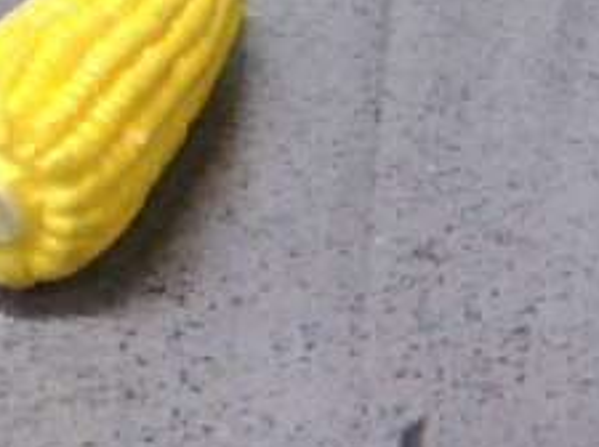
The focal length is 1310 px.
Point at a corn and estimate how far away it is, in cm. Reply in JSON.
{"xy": [30, 145], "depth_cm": 26.0}
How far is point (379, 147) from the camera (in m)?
0.359
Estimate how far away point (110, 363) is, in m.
0.262
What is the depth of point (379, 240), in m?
0.313
